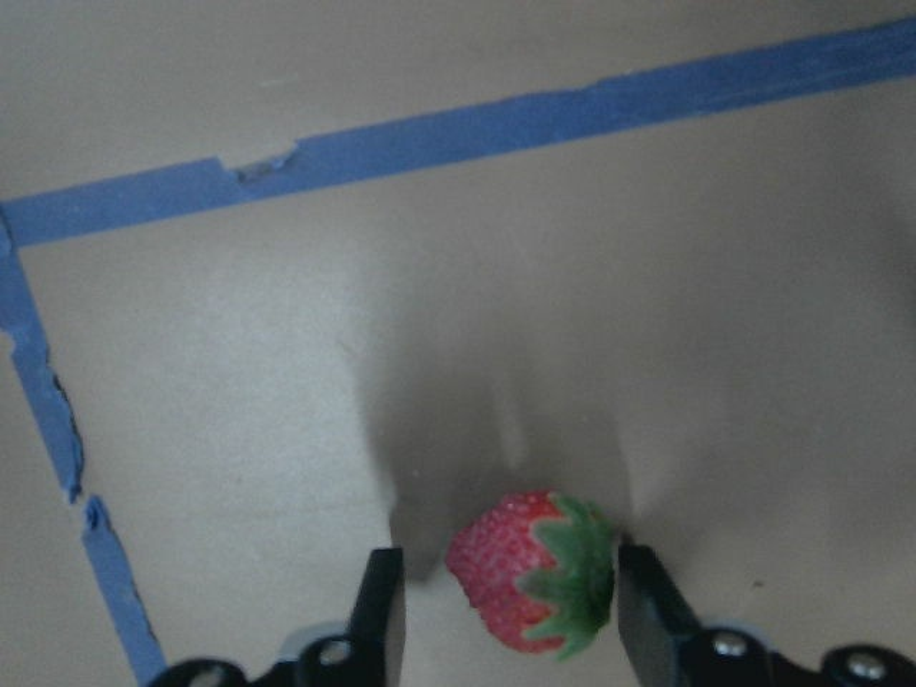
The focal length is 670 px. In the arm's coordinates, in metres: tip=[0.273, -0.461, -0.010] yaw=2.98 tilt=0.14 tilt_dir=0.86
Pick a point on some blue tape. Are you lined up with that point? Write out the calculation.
Blue tape: at (853, 57)
Going straight down, the gripper lands at: (510, 584)
Error right in the picture ≈ 0.064 m
Error up in the picture ≈ 0.115 m
Picture right, in the arm's axes = (cos(yaw), sin(yaw)) = (cos(2.98), sin(2.98)) = (-0.987, 0.161)
Picture up, in the arm's axes = (-sin(yaw), cos(yaw)) = (-0.161, -0.987)
Move = error right · picture right + error up · picture up = 0.064 · (-0.987, 0.161) + 0.115 · (-0.161, -0.987) = (-0.082, -0.103) m
New position = tip + move = (0.273, -0.461) + (-0.082, -0.103) = (0.191, -0.564) m
Length of the move = √((-0.082)² + (-0.103)²) = 0.132 m
Lined up (within 0.02 m)? 0.132 ≥ 0.02, so no
